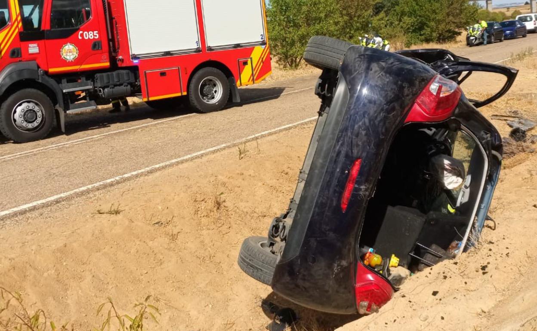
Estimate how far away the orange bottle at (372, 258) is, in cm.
399.0
